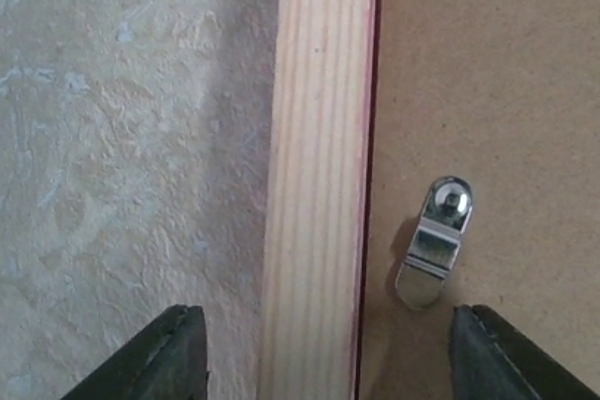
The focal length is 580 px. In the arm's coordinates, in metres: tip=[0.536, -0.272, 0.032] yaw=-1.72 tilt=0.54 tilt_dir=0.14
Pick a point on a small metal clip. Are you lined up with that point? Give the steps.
Small metal clip: at (447, 205)
Spot straight below the gripper: (330, 338)
Offset right in the picture ≈ 0.020 m
Offset up in the picture ≈ 0.021 m
Picture right, in the arm's axes = (cos(yaw), sin(yaw)) = (cos(-1.72), sin(-1.72)) = (-0.149, -0.989)
Picture up, in the arm's axes = (-sin(yaw), cos(yaw)) = (0.989, -0.149)
Move = offset right · picture right + offset up · picture up = 0.020 · (-0.149, -0.989) + 0.021 · (0.989, -0.149) = (0.018, -0.023) m
New position = tip + move = (0.536, -0.272) + (0.018, -0.023) = (0.554, -0.295) m
Length of the move = √(0.018² + (-0.023)²) = 0.029 m
Lined up (within 0.02 m)? 0.029 ≥ 0.02, so no
